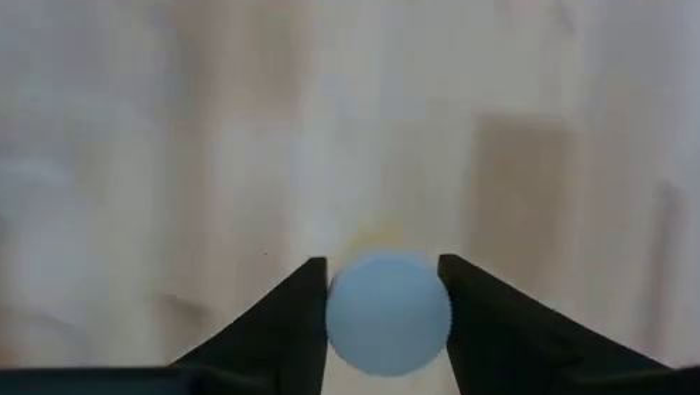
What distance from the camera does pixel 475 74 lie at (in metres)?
0.224

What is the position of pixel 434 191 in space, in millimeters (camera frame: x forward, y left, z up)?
(234, -43, 3)

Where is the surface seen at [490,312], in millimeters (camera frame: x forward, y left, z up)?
(76, -23, -19)

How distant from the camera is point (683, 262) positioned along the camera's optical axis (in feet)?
0.732

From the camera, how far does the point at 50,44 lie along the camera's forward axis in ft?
0.811

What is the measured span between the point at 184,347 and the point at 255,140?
0.128 metres

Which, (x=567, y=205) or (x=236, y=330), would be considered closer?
(x=236, y=330)

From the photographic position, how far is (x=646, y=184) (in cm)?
22.1

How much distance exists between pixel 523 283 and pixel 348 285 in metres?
0.161

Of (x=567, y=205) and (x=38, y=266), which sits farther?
(x=38, y=266)

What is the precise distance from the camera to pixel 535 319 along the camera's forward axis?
0.072 metres

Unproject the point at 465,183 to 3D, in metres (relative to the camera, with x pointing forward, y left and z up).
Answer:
(0.231, -0.058, 0.007)

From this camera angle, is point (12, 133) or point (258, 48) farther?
point (12, 133)

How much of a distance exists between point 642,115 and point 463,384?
0.188 meters

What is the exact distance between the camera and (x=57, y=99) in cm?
25.1

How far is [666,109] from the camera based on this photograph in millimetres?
215

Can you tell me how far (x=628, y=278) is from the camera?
0.746ft

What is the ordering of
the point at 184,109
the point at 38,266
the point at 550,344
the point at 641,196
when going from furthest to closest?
the point at 38,266
the point at 184,109
the point at 641,196
the point at 550,344

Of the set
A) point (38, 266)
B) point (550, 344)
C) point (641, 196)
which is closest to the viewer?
point (550, 344)

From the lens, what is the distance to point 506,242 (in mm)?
233

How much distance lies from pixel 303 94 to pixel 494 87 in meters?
0.095

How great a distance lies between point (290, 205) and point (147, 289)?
0.326 feet

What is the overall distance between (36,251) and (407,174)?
0.731 feet
